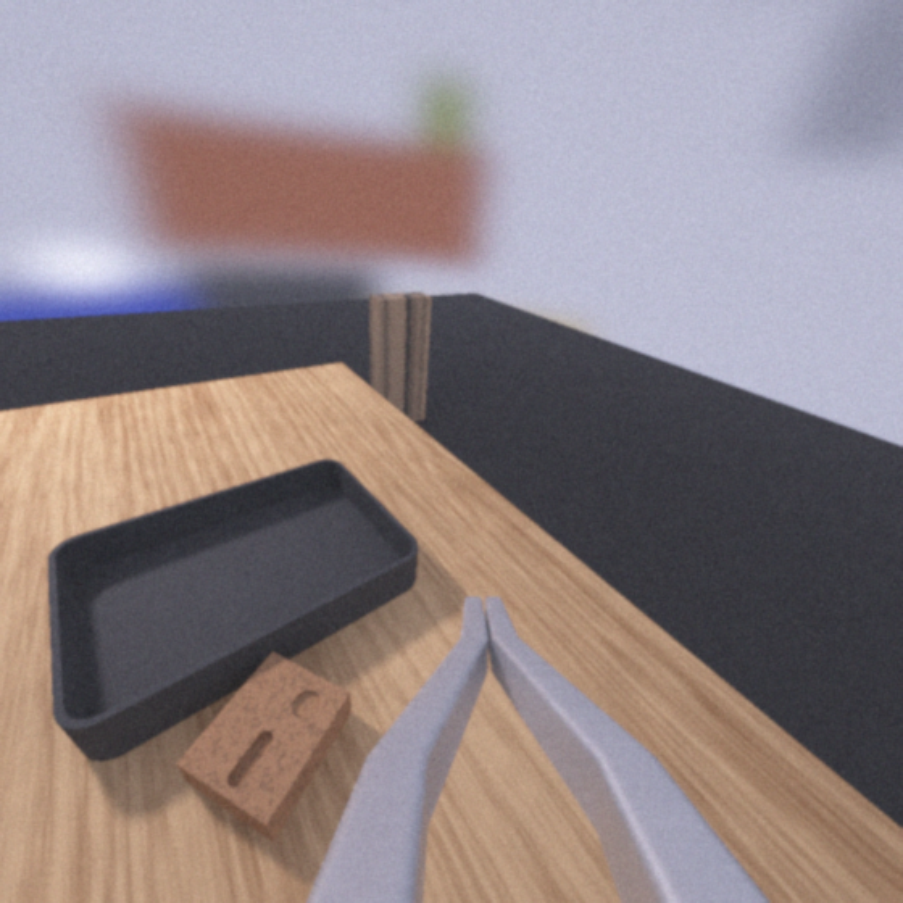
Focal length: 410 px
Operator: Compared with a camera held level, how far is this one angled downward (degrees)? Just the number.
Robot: 32
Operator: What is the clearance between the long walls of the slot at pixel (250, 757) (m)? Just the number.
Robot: 0.013
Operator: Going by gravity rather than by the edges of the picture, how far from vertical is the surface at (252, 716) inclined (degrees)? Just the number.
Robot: 90
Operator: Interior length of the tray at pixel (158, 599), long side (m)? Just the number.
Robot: 0.304
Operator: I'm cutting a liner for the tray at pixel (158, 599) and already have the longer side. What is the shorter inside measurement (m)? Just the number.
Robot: 0.217
